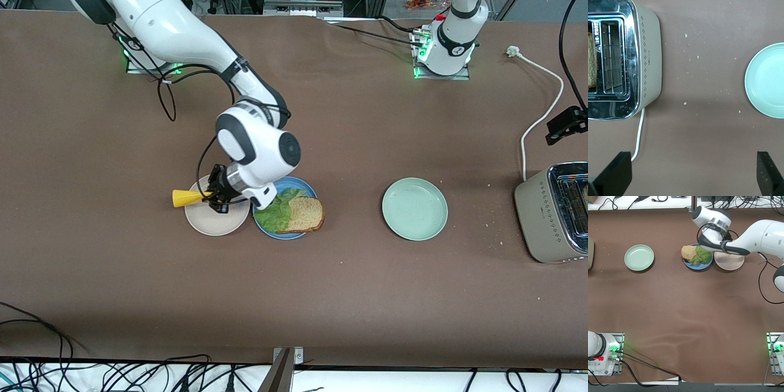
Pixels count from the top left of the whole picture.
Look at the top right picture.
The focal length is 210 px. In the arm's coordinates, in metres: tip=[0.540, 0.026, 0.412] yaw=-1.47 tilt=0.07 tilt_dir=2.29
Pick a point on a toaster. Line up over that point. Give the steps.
Toaster: at (611, 51)
Where the gripper would land: (713, 78)
Error right in the picture ≈ -0.200 m
Error up in the picture ≈ 0.080 m
Picture right, in the arm's axes = (cos(yaw), sin(yaw)) = (cos(-1.47), sin(-1.47)) = (0.101, -0.995)
Picture up, in the arm's axes = (-sin(yaw), cos(yaw)) = (0.995, 0.101)
Move = error right × picture right + error up × picture up = -0.200 × (0.101, -0.995) + 0.080 × (0.995, 0.101) = (0.059, 0.207) m
Goal = tip + move = (0.540, 0.026) + (0.059, 0.207) = (0.599, 0.233) m
Length of the move = √(0.059² + 0.207²) = 0.215 m
Lined up to begin with (within 0.02 m)? 0.215 ≥ 0.02, so no
